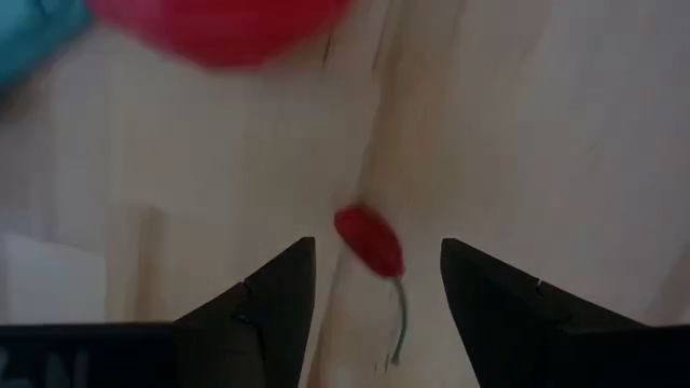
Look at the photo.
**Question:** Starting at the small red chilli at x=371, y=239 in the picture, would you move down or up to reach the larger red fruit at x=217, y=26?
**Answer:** up

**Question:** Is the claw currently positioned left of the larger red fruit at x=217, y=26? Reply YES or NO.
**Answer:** NO.

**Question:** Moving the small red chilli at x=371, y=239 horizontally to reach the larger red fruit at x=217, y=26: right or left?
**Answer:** left

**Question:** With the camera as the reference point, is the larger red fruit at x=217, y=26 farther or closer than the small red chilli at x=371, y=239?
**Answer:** closer

